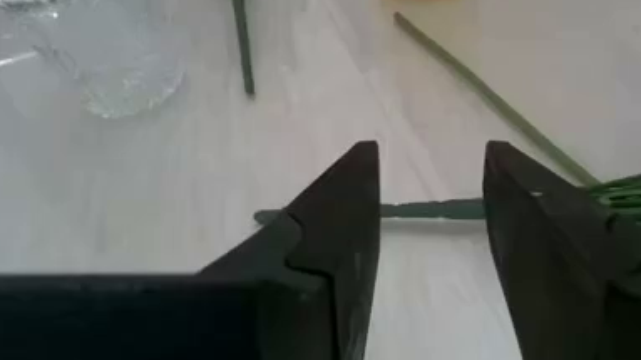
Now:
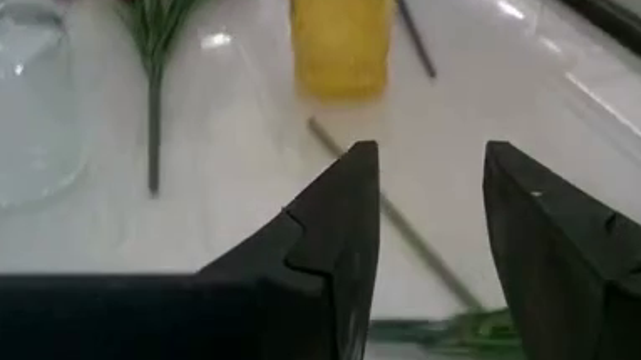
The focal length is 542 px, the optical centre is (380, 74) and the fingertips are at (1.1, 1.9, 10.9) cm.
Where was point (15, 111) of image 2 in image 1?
[111, 23]
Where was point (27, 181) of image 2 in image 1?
[134, 92]
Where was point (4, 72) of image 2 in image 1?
out of view
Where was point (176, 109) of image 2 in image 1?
[260, 20]
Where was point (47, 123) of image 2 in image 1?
[142, 35]
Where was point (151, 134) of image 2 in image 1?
[241, 43]
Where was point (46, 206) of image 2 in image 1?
[154, 116]
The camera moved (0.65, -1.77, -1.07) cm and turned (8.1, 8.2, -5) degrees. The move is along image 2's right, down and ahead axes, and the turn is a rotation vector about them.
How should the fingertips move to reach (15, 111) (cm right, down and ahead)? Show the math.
Match in image 1: (111, 23)
Lens distortion: small
Corrected for the turn = (111, 23) rotated by (-8.1, -8.2, 5) degrees = (11, 70)
Parallax in y = 70 - 111 = -41 px
Pixels from centre = 70 - 74 = -4 px
Depth = (focal length · move down - pixels from centre · move ahead) / parallax = (542 · (-1.77) - (-4) · (-1.07)) / (-41) = (-959.34 - 4.28) / (-41) = -963.62 / (-41) = 23.5 cm
Right of the camera ≈ -16.0 cm
Down from the camera ≈ 1.6 cm
From the fingertips = (right, down, depth) - fingertips = (-16.0, 1.6, 23.5) - (1.1, 1.9, 10.9) = (-17.1, -0.3, 12.6) cm
Between the fingers? no
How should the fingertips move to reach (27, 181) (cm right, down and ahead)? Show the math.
Match in image 1: (134, 92)
Lens distortion: small
Corrected for the turn = (134, 92) rotated by (-8.1, -8.2, 5) degrees = (25, 147)
Parallax in y = 147 - 181 = -34 px
Pixels from centre = 147 - 74 = 73 px
Depth = (focal length · move down - pixels from centre · move ahead) / parallax = (542 · (-1.77) - 73 · (-1.07)) / (-34) = (-959.34 - (-78.11)) / (-34) = -881.23 / (-34) = 25.9 cm
Right of the camera ≈ -17.1 cm
Down from the camera ≈ 5.2 cm
From the fingertips = (right, down, depth) - fingertips = (-17.1, 5.2, 25.9) - (1.1, 1.9, 10.9) = (-18.2, 3.3, 15.0) cm
Between the fingers? no
